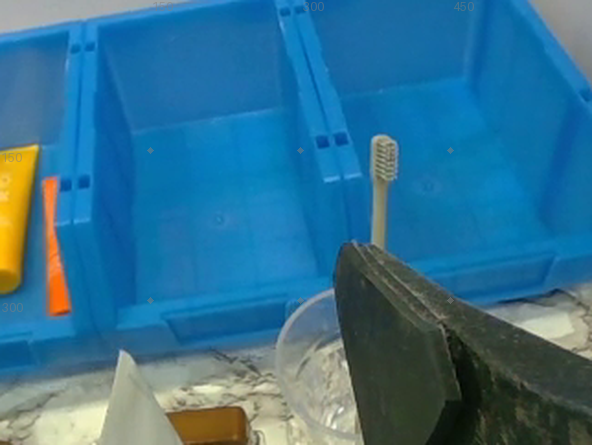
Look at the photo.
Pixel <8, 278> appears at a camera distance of 19.1 inches.
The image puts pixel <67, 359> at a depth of 17.2 inches.
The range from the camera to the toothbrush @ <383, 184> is 14.2 inches.
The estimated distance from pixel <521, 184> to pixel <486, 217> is 1.4 inches.
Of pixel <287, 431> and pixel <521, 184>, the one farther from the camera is pixel <521, 184>.
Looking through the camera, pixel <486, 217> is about 20.3 inches away.
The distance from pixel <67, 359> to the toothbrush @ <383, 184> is 8.8 inches.
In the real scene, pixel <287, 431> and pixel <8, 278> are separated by 8.5 inches, point to point.
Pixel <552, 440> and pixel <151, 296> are 18.0 inches apart.
